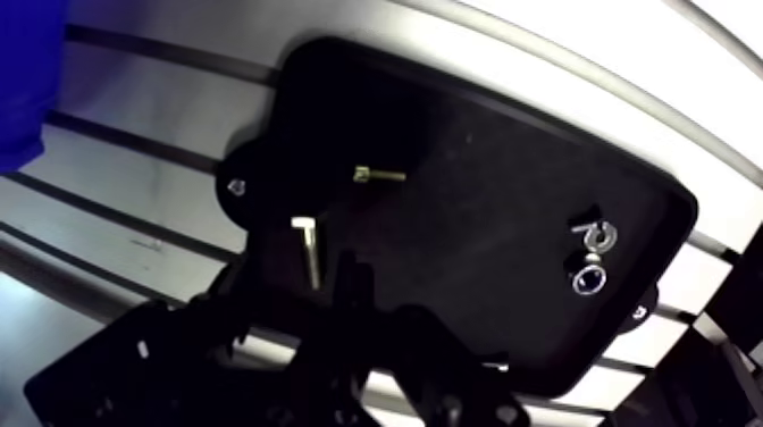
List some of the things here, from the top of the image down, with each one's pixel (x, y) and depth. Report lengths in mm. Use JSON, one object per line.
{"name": "blue plastic bin", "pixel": [31, 31], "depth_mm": 136}
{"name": "brass screw", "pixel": [362, 174], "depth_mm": 179}
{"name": "silver bolt", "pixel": [237, 187], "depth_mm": 191}
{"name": "silver bolt", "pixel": [307, 225], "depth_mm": 185}
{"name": "black plastic tray", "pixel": [477, 234], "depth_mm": 201}

